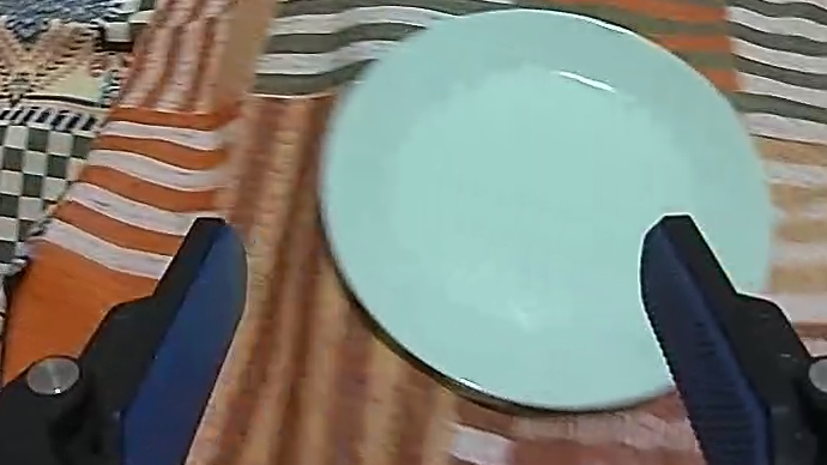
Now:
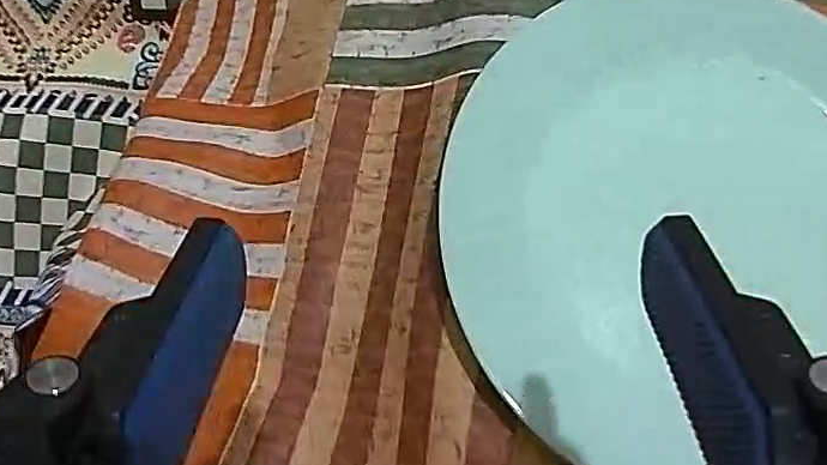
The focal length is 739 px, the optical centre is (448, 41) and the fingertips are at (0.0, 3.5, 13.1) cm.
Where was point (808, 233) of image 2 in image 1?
[617, 208]
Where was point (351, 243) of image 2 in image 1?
[265, 211]
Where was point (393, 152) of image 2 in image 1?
[299, 143]
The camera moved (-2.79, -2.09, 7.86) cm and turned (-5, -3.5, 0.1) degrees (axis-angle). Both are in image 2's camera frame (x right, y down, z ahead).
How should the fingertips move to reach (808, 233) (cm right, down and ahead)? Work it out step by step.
Same point in image 1: (617, 208)
Lens distortion: too large to triangulate
Depth ≈ 21.1 cm
Right of the camera ≈ 11.6 cm
Down from the camera ≈ 6.1 cm
Offset = (right, down, depth) - fingertips = (11.6, 6.1, 21.1) - (0.0, 3.5, 13.1) = (11.6, 2.6, 8.0) cm
Between the fingers? no
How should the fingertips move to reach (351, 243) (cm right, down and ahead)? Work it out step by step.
Same point in image 1: (265, 211)
Lens distortion: small
With the camera's turn undone = (265, 211) rotated by (5, 3.5, -0.1) degrees = (315, 143)
Shift in y = 143 - 243 = -100 px
Pixels from centre = 143 - 41 = 102 px
Depth = (focal length × move down - pixels from centre × move ahead) / shift = (739 × (-2.09) - 102 × 7.86) / (-100) = (-1544.51 - 801.72) / (-100) = -2346.23 / (-100) = 23.5 cm
Right of the camera ≈ -3.2 cm
Down from the camera ≈ 6.6 cm
Offset = (right, down, depth) - fingertips = (-3.2, 6.6, 23.5) - (0.0, 3.5, 13.1) = (-3.2, 3.1, 10.4) cm
Between the fingers? no
